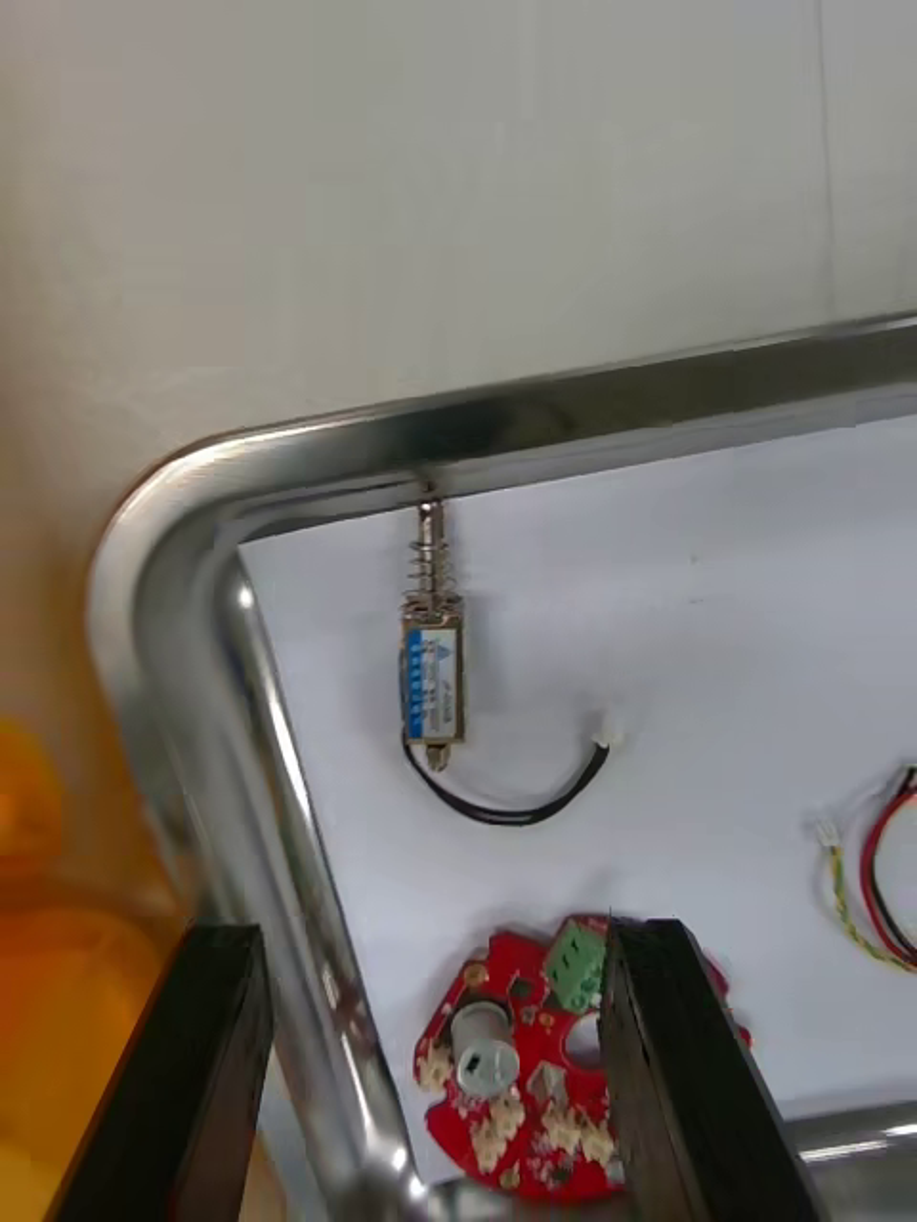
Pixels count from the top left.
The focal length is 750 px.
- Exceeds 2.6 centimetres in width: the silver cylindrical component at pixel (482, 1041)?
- Nope.
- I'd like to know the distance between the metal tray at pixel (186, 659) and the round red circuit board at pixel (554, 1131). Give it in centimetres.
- 16.9 centimetres.
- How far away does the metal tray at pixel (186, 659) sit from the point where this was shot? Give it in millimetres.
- 159 millimetres.
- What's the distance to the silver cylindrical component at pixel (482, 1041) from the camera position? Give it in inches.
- 7.3 inches.
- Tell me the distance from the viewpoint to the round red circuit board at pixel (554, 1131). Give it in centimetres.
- 20.8 centimetres.
